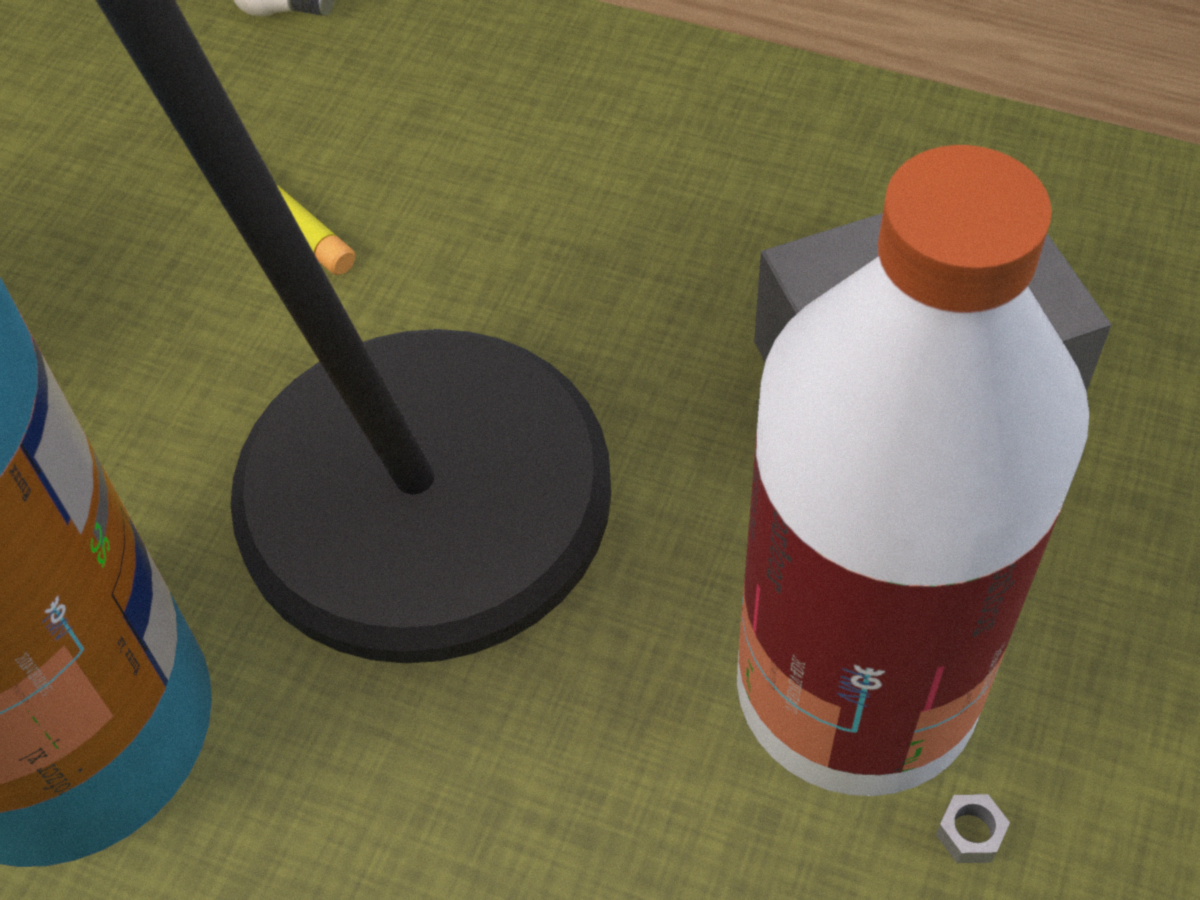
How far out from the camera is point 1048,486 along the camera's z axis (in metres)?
0.327

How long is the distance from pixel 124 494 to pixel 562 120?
210 mm

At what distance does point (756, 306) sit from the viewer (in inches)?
21.18

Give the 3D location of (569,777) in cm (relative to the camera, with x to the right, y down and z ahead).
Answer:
(-0.9, 9.2, 44.8)

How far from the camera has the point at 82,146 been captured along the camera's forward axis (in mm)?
591

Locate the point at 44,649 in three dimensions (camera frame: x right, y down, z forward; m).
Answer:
(-0.126, 0.045, 0.363)

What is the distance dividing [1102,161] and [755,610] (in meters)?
0.260

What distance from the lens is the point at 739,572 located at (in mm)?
482

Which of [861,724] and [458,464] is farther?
[458,464]

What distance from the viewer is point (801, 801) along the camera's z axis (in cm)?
44.2

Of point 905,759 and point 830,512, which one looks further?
point 905,759

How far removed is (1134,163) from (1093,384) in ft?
0.331

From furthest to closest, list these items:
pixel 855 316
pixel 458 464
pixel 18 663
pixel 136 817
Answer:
pixel 458 464 → pixel 136 817 → pixel 18 663 → pixel 855 316

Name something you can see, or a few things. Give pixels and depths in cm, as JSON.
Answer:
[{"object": "bottle", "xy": [906, 482], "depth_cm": 32.0}]

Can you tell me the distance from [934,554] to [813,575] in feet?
0.111

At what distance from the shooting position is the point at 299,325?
381mm

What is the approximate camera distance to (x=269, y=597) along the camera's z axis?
1.536 ft

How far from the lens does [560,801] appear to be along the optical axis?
17.48 inches
